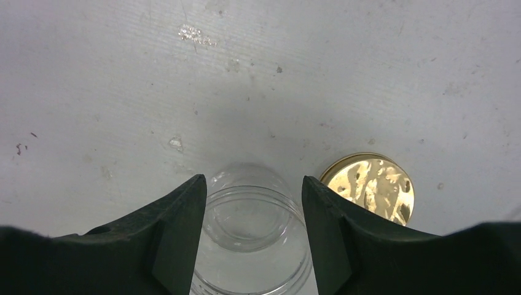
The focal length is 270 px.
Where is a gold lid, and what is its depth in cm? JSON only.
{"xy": [366, 177], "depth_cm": 21.0}
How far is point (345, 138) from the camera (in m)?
0.212
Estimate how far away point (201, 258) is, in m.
0.227
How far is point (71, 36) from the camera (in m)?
0.180
